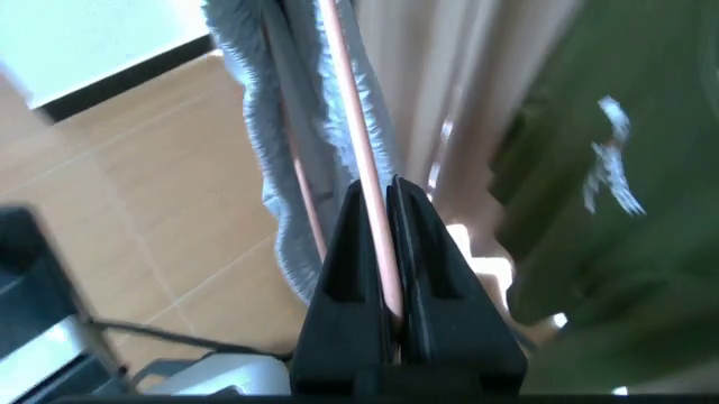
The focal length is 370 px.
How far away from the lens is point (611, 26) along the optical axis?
0.422 m

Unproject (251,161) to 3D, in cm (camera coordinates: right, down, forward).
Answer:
(-43.1, -18.0, 147.7)

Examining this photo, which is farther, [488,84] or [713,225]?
[488,84]

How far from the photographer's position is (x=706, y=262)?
0.976 feet

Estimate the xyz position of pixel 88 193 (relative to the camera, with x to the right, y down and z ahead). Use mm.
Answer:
(-1037, -47, 1385)

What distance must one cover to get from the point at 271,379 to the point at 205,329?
43.9 cm

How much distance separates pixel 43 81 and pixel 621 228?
80.78 inches

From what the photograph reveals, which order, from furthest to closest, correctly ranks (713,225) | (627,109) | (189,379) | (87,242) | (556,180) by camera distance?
(87,242)
(189,379)
(556,180)
(627,109)
(713,225)

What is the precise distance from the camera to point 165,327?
110.7 cm

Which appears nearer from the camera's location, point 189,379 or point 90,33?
point 189,379

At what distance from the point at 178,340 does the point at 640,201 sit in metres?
1.163

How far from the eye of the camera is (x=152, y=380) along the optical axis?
2.627ft

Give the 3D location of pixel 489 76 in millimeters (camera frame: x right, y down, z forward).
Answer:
(266, -259, 727)

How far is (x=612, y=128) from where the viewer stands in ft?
1.398

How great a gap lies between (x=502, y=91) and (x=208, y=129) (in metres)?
1.259

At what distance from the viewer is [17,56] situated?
1.411 metres

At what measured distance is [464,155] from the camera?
0.941 meters

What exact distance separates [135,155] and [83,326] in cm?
128.9

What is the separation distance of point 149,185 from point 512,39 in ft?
4.408

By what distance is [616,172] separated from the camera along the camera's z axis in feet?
1.358

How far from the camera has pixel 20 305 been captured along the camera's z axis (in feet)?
1.337

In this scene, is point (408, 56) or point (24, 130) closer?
point (408, 56)

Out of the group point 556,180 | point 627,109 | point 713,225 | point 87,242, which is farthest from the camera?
point 87,242
